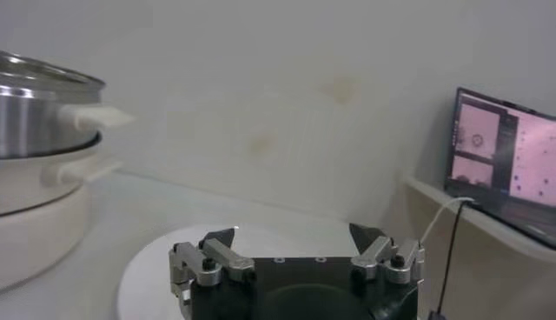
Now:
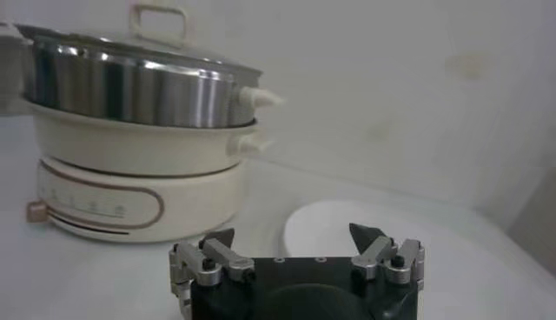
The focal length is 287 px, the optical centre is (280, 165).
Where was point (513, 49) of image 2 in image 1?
[372, 79]
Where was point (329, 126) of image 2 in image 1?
[209, 140]
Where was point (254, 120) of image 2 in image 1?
[95, 139]
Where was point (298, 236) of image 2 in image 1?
[146, 274]
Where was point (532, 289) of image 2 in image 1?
hidden
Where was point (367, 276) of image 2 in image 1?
on the gripper
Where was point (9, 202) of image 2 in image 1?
out of view
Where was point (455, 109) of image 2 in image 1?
[327, 128]
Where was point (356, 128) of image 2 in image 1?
[237, 143]
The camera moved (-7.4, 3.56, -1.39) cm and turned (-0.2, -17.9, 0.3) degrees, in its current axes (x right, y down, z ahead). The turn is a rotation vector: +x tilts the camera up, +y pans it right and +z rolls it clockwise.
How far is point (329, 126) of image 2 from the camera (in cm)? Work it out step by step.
Match in image 1: (209, 140)
Lens distortion: small
With the camera's turn undone = (209, 140) rotated by (0.2, 17.9, -0.3) degrees = (300, 140)
Parallax in x = 300 - 329 = -29 px
Pixels from centre = 300 - 280 = 20 px
Depth = (focal length * move right - pixels from centre * move ahead) / parallax = (287 * (-7.4) - 20 * (-1.39)) / (-29) = (-2123.8 - (-27.8)) / (-29) = -2096 / (-29) = 72.3 cm
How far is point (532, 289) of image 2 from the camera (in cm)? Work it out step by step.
Match in image 1: hidden, so can't triangulate
Depth ~ 39.9 cm
